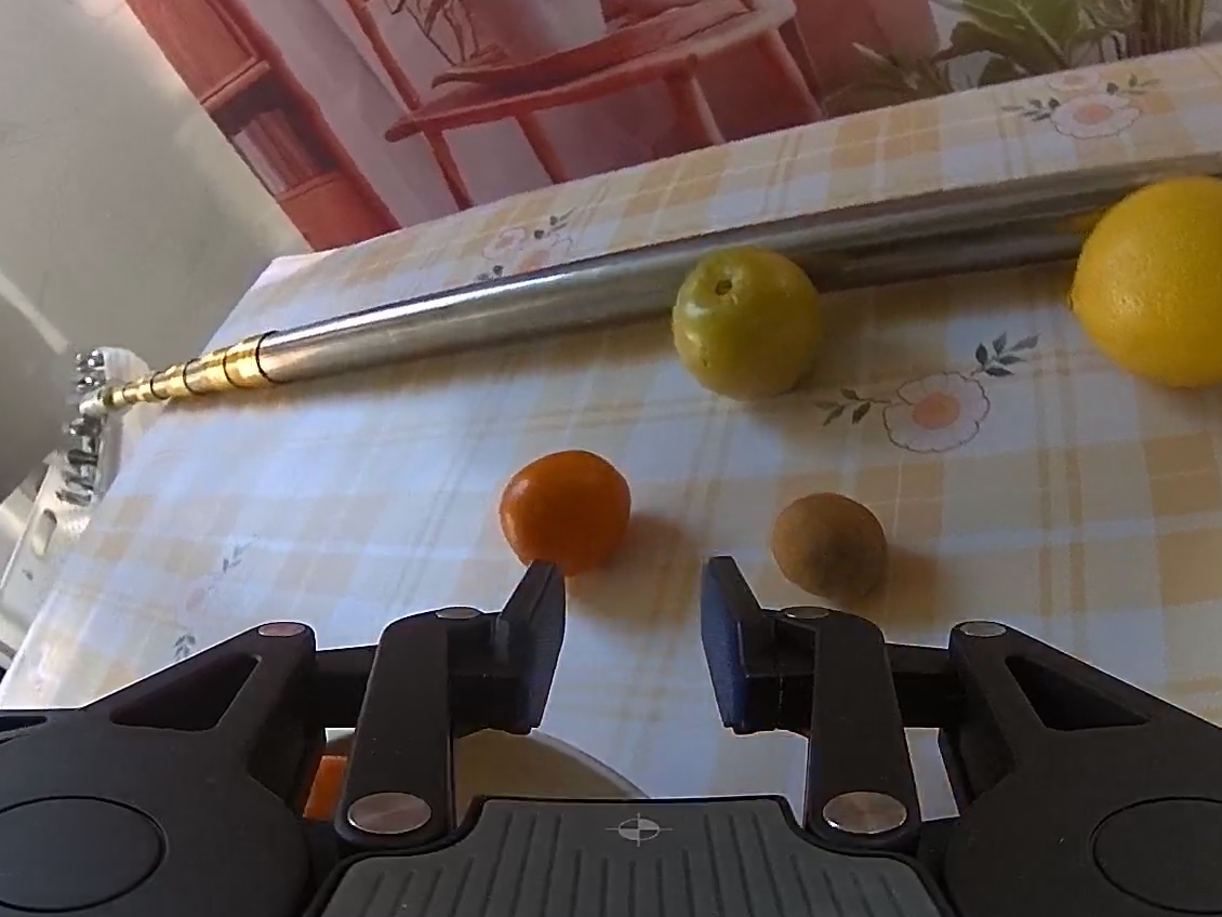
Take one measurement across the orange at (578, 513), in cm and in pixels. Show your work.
True span ~ 3.7 cm
Edge pixels: (504, 491), (626, 528)
Span in the image = sqrt((626 - 504)**2 + (528 - 491)**2) = 127 px
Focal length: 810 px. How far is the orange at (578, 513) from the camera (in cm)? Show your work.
Depth = focal length * true span / span in the image = 810 * 3.7 / 127 = 23.6 cm
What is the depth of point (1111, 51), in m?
0.513
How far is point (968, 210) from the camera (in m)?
0.234
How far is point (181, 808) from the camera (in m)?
0.051
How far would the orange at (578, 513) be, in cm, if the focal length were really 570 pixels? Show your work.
Depth = focal length * true span / span in the image = 570 * 3.7 / 127 = 16.6 cm
